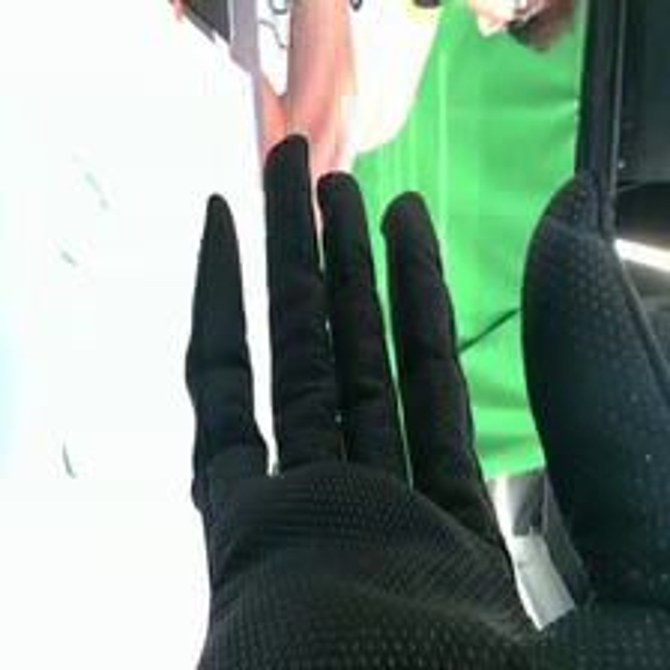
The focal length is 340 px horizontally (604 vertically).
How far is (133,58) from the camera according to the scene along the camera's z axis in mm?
198

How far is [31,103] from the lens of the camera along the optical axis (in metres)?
0.138

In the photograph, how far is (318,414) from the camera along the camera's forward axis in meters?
0.097

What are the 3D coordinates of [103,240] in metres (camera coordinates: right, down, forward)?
(-0.120, -0.026, 0.172)

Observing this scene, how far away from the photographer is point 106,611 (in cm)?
16.9

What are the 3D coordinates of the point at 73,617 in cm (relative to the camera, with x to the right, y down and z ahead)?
(-12.1, 7.3, 15.2)

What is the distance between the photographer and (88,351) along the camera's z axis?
16.2 centimetres

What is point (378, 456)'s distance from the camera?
96 millimetres

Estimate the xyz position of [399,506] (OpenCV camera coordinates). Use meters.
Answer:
(0.013, 0.021, 0.074)

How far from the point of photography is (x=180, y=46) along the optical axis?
251 millimetres

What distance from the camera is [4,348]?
128 millimetres

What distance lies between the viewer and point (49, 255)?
0.473ft
